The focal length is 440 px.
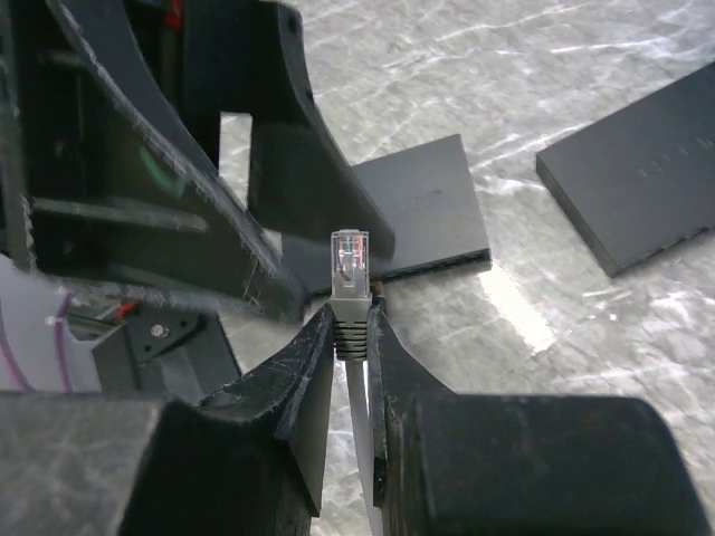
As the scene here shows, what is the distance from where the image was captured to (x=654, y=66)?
1.104 feet

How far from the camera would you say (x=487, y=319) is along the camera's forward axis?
12.34 inches

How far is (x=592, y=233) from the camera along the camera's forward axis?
11.33 inches

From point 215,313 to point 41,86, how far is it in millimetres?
291

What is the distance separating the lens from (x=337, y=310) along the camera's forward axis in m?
0.143

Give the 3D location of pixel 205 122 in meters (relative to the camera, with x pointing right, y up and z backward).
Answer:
(-0.065, 0.058, -0.176)

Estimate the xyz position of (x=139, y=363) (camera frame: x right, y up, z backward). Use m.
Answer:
(-0.201, -0.087, -0.387)

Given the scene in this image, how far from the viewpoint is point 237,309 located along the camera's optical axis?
0.126 metres

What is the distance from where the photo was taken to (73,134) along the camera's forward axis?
123mm

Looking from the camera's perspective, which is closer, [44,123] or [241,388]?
[241,388]

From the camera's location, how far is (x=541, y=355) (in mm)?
295

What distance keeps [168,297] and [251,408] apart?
7.7cm

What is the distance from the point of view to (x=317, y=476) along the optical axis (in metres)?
0.101

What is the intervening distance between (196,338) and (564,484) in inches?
15.30

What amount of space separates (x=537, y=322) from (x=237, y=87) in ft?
0.782

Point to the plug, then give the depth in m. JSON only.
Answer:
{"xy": [350, 262], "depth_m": 0.140}

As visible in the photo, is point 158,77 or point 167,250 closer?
point 167,250

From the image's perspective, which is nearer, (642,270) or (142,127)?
(142,127)
